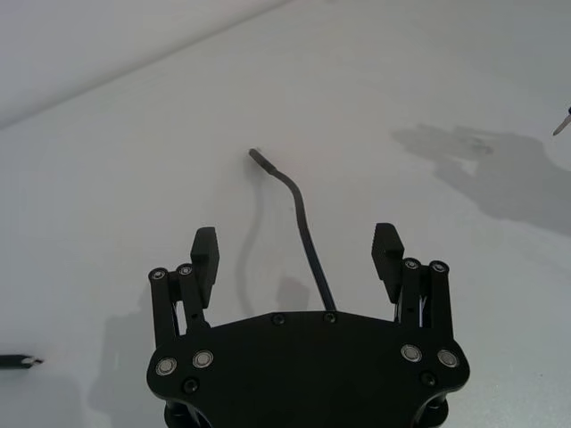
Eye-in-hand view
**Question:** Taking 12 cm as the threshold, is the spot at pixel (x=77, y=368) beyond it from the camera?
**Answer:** Yes

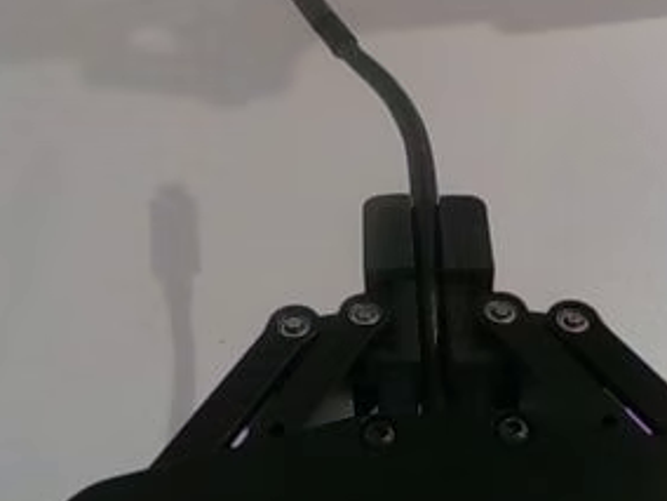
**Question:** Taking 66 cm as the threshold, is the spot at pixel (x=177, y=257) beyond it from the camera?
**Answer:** No

